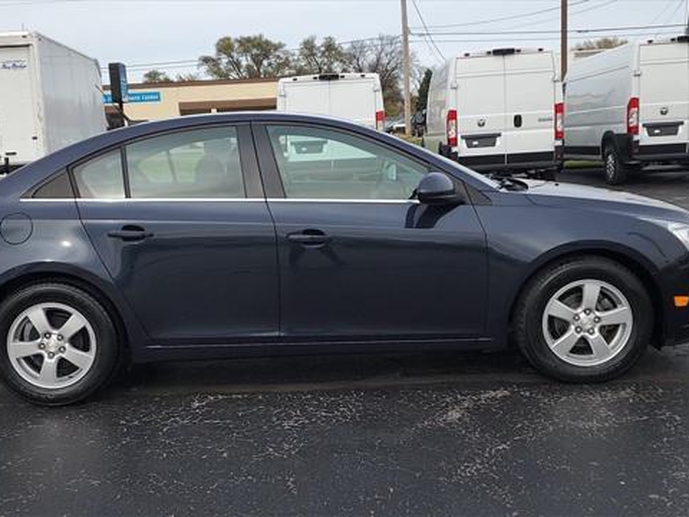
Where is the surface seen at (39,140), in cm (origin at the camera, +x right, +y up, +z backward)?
(-496, 193, -1255)

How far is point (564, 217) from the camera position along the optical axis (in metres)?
4.28

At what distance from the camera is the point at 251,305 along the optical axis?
13.8 ft

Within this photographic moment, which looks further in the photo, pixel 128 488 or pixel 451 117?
pixel 451 117

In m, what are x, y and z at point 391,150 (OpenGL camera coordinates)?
(0.26, 0.60, -4.36)

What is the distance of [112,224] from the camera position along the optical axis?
4.13 m

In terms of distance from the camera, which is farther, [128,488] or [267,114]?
[267,114]

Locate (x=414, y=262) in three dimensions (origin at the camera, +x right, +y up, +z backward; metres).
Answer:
(0.37, -0.02, -4.21)

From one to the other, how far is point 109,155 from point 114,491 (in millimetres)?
1882

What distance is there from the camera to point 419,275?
4.22m

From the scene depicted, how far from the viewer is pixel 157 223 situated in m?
4.13

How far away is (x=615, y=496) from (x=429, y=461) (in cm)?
77

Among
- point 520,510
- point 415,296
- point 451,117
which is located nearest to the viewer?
point 520,510

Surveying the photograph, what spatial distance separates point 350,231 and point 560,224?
112 centimetres

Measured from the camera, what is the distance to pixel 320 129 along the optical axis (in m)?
4.39

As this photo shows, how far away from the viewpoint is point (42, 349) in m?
4.18

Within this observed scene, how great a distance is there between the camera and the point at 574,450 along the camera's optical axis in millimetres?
3601

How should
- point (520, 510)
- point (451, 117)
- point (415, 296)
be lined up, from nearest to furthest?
point (520, 510)
point (415, 296)
point (451, 117)

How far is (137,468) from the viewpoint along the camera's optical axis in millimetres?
3504

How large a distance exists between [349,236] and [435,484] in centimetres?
141

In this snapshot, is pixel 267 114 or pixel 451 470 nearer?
pixel 451 470

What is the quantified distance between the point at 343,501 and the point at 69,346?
187 centimetres

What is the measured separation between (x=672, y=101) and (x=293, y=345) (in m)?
12.3
